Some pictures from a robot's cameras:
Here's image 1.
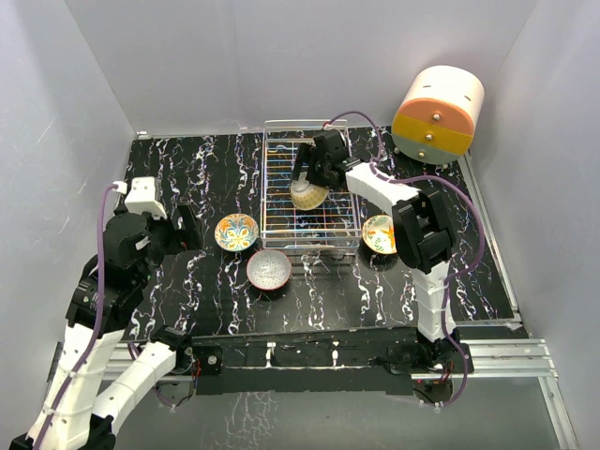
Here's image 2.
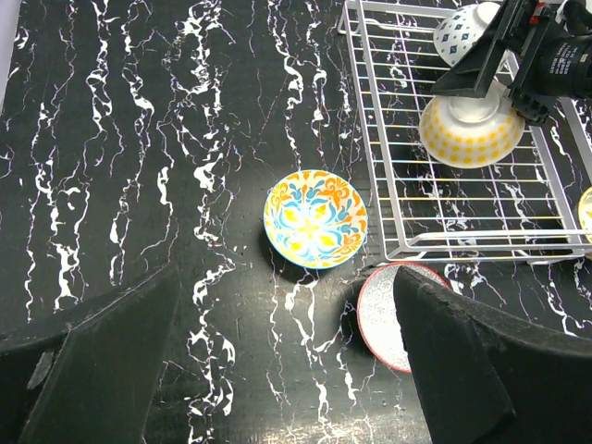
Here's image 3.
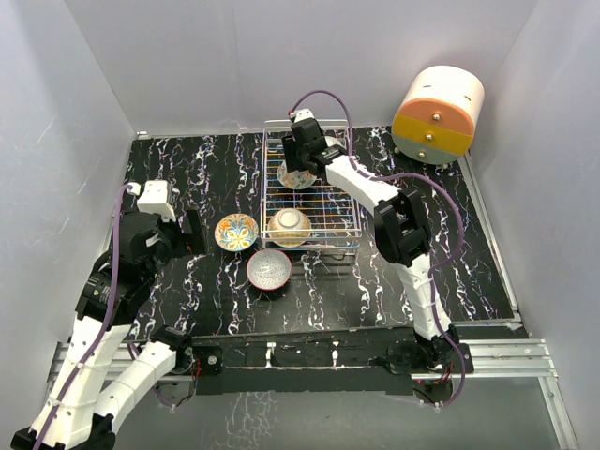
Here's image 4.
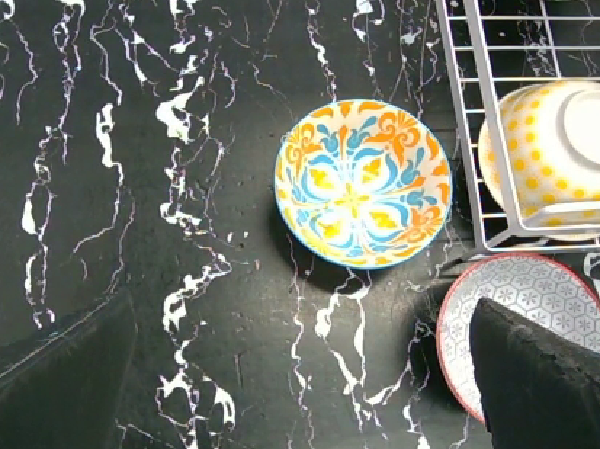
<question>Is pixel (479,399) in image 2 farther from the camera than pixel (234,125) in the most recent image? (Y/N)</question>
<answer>N</answer>
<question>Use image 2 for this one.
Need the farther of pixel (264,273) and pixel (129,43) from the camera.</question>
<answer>pixel (129,43)</answer>
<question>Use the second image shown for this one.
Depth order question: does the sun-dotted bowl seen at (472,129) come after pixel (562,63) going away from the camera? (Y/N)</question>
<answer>Y</answer>
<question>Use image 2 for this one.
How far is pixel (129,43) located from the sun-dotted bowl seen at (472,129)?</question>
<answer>approx. 0.485 meters</answer>
